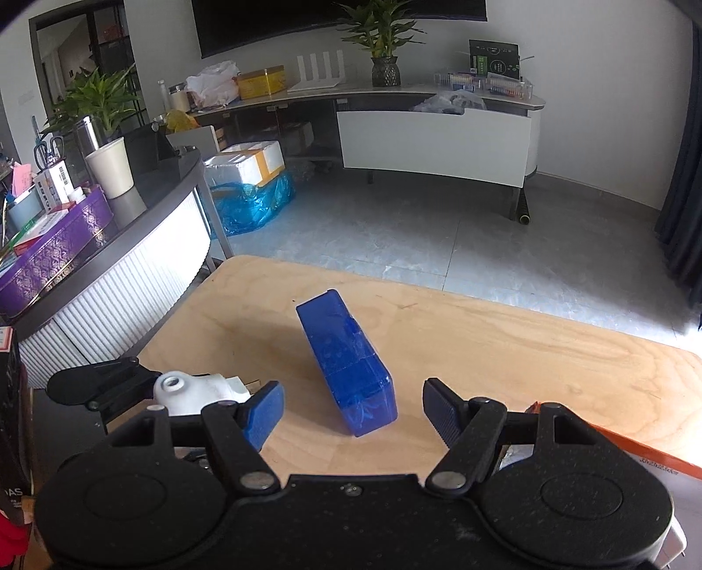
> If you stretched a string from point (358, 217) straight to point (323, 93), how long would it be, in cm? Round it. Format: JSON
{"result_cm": 49}
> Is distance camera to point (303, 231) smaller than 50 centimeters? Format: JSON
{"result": false}
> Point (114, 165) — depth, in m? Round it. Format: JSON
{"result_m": 0.44}
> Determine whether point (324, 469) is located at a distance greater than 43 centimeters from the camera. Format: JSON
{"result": false}
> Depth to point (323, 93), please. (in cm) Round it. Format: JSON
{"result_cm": 99}
